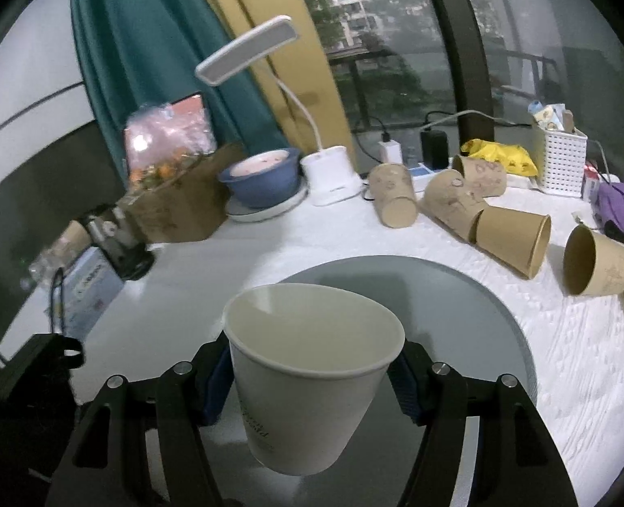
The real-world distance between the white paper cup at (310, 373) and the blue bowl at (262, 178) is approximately 393 mm.
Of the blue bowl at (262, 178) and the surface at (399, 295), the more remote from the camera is the blue bowl at (262, 178).
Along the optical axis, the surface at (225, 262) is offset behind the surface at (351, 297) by 272 mm.
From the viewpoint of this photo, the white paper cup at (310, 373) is 58 mm away.
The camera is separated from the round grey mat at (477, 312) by 191 mm.
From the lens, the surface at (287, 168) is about 426 mm away.
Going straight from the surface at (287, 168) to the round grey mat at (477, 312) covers 369 mm.
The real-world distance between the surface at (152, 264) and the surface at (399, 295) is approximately 457 mm.
